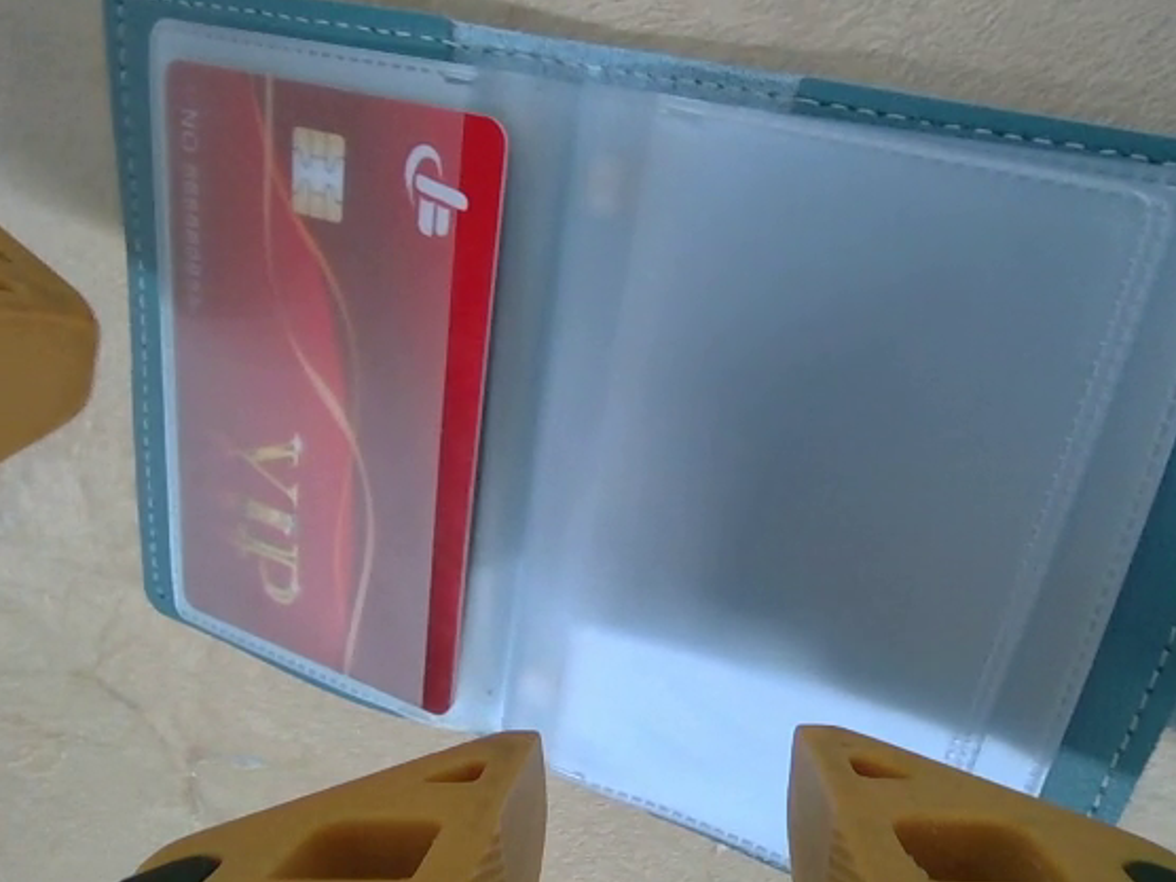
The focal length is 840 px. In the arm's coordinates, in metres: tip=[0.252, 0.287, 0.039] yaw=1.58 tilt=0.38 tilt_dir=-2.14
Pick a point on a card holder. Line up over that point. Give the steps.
Card holder: pixel (840, 386)
Going straight down, the gripper lands at: (731, 659)
Gap right in the picture: about 0.014 m
Gap up in the picture: about 0.040 m
Picture right, in the arm's axes = (cos(yaw), sin(yaw)) = (cos(1.58), sin(1.58)) = (-0.009, 1.000)
Picture up, in the arm's axes = (-sin(yaw), cos(yaw)) = (-1.000, -0.009)
Move = gap right * picture right + gap up * picture up = 0.014 * (-0.009, 1.000) + 0.040 * (-1.000, -0.009) = (-0.040, 0.014) m
New position = tip + move = (0.252, 0.287) + (-0.040, 0.014) = (0.212, 0.301) m
Length of the move = sqrt((-0.040)^2 + 0.014^2) = 0.042 m
Lined up before the move (within 0.02 m)? 0.042 >= 0.02, so no
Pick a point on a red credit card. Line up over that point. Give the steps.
Red credit card: pixel (337, 212)
Going straight down, the gripper lands at: (731, 659)
Gap right in the picture: about -0.050 m
Gap up in the picture: about 0.061 m
Picture right, in the arm's axes = (cos(yaw), sin(yaw)) = (cos(1.58), sin(1.58)) = (-0.009, 1.000)
Picture up, in the arm's axes = (-sin(yaw), cos(yaw)) = (-1.000, -0.009)
Move = gap right * picture right + gap up * picture up = -0.050 * (-0.009, 1.000) + 0.061 * (-1.000, -0.009) = (-0.061, -0.051) m
New position = tip + move = (0.252, 0.287) + (-0.061, -0.051) = (0.191, 0.236) m
Length of the move = sqrt((-0.061)^2 + (-0.051)^2) = 0.080 m
Lined up before the move (within 0.02 m)? 0.080 >= 0.02, so no
